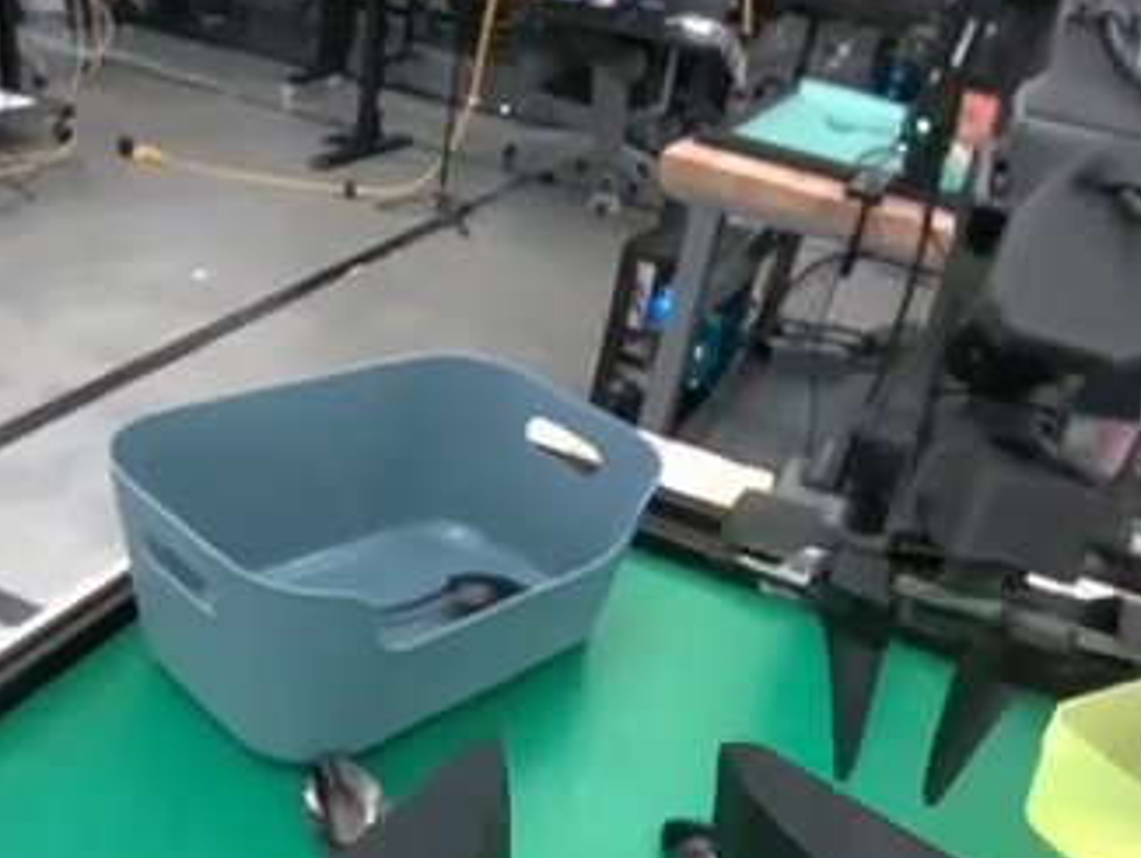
For the grey-blue bin, the width is 27.6 cm.
The grey-blue bin has a depth from the camera of 67.4 cm.
